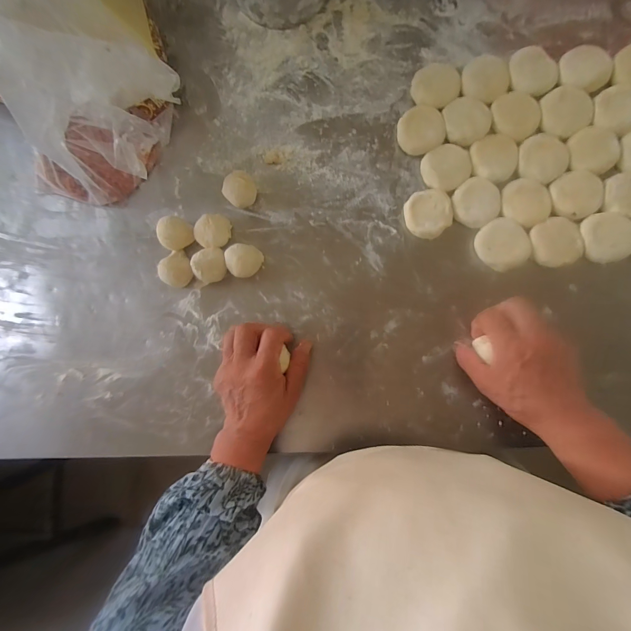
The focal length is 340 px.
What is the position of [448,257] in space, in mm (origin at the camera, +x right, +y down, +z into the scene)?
(166, -72, 419)

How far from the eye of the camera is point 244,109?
17.73 inches

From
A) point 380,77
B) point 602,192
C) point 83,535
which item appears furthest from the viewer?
point 83,535

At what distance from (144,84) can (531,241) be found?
0.453 m

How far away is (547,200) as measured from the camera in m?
0.396

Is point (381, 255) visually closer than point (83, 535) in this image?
Yes

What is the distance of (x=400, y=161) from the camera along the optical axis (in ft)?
1.422

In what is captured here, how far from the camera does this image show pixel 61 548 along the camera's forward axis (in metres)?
1.083

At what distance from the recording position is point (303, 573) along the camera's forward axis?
0.642 feet

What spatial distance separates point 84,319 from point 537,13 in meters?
0.719

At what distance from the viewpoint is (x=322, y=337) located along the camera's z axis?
1.384ft

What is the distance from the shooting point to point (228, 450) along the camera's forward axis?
0.371m

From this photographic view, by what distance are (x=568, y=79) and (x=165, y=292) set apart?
1.870 ft

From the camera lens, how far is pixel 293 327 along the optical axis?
425mm

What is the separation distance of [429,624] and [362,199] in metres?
0.406

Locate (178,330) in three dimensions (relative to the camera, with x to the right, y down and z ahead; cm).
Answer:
(-18.1, 2.0, 44.1)

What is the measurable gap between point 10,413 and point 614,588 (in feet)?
2.094

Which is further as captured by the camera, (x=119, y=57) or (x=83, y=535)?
(x=83, y=535)

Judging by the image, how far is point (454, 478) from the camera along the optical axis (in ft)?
0.825

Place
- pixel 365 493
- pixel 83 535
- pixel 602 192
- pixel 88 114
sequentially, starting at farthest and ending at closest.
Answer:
pixel 83 535 > pixel 602 192 > pixel 88 114 > pixel 365 493

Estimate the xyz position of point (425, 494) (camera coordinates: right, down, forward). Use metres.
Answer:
(0.077, 0.125, 0.235)

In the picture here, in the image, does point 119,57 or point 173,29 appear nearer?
point 119,57

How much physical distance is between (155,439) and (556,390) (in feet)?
1.510
